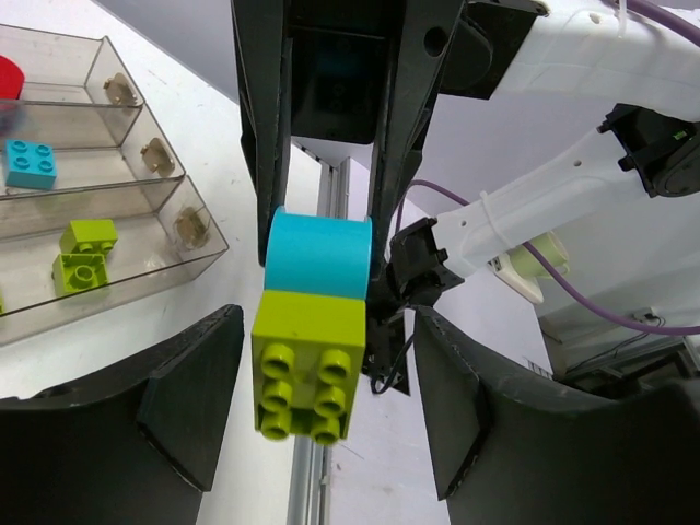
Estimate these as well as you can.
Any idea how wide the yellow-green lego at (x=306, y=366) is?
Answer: 3.0 centimeters
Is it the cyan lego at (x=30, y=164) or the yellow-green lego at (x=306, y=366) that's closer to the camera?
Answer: The yellow-green lego
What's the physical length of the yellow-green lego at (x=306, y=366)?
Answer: 4.4 centimeters
